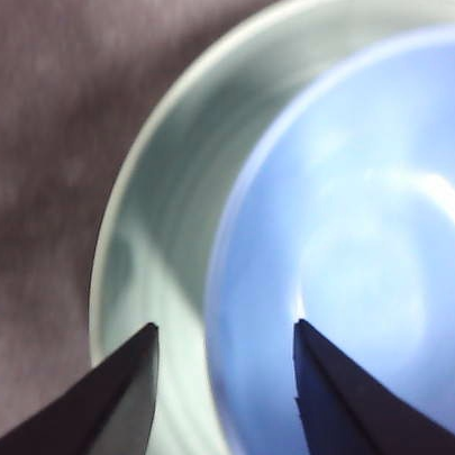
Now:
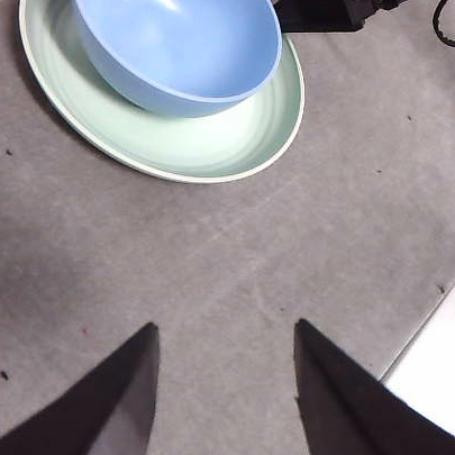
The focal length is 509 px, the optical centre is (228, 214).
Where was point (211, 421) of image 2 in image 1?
out of view
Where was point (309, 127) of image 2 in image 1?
out of view
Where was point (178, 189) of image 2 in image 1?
out of view
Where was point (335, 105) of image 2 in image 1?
out of view
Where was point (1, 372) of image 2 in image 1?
out of view
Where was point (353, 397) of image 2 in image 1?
on the gripper
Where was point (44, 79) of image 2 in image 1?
hidden
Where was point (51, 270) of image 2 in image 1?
out of view
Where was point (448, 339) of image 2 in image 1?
out of view
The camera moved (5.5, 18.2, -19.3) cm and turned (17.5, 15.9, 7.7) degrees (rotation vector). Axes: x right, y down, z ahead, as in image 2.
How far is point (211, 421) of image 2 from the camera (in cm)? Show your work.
Match in image 1: out of view, so can't triangulate
Estimated depth ≈ 29.3 cm
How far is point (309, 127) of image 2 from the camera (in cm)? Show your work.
Match in image 1: out of view, so can't triangulate
Estimated depth ≈ 41.7 cm
